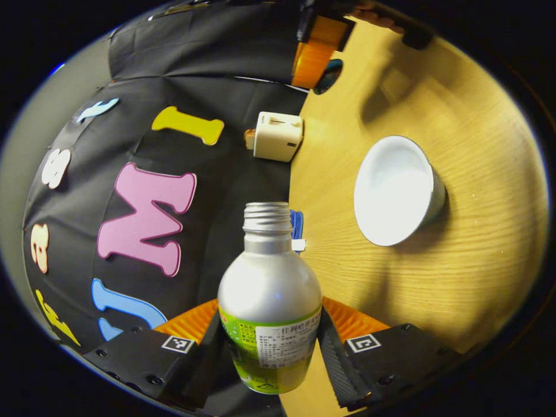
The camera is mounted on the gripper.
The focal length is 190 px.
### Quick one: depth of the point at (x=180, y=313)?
The camera is 416mm from the point at (x=180, y=313).

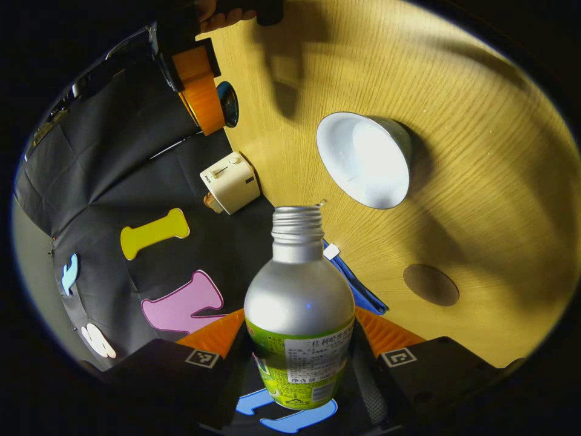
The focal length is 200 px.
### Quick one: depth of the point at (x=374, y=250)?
The camera is 310mm from the point at (x=374, y=250).

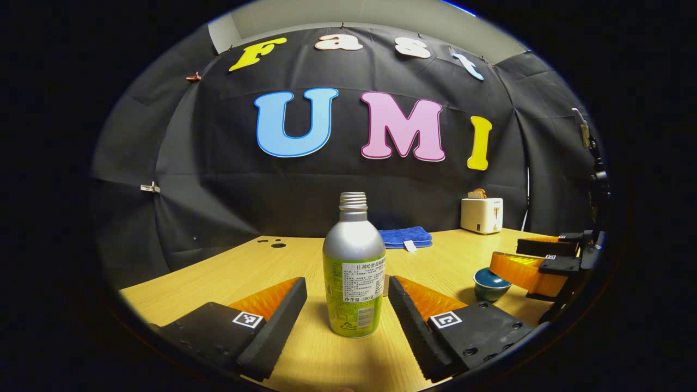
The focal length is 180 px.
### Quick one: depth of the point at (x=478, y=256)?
The camera is 378mm from the point at (x=478, y=256).

